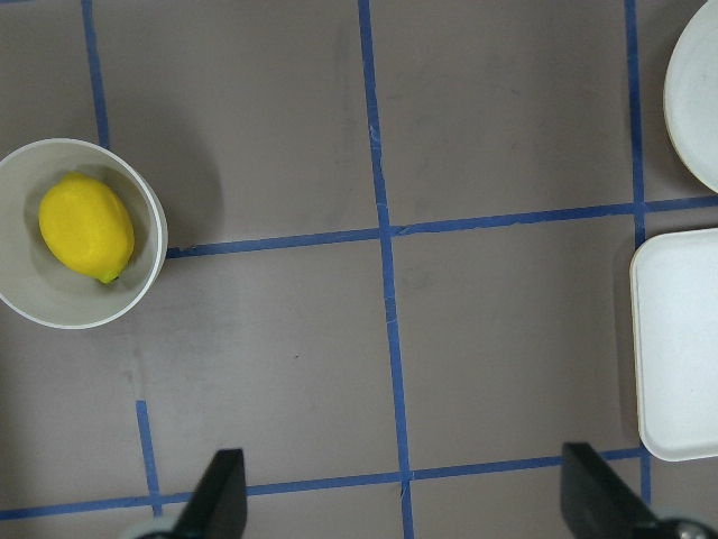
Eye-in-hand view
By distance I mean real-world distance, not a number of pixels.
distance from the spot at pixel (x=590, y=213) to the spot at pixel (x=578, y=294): 77 millimetres
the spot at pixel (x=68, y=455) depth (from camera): 506 millimetres
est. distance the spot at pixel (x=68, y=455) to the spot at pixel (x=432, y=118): 473 millimetres
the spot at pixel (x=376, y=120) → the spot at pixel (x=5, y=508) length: 523 millimetres
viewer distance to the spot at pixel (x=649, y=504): 518 millimetres
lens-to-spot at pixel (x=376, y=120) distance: 474 millimetres
